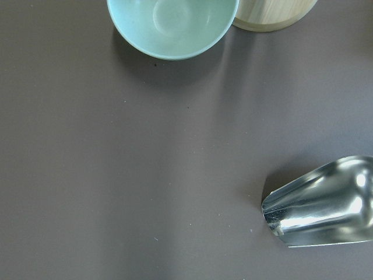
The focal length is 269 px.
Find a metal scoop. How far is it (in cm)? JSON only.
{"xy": [326, 205], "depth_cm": 31.1}
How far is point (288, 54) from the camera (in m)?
0.327
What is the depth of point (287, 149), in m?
0.332
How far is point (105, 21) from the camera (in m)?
0.330
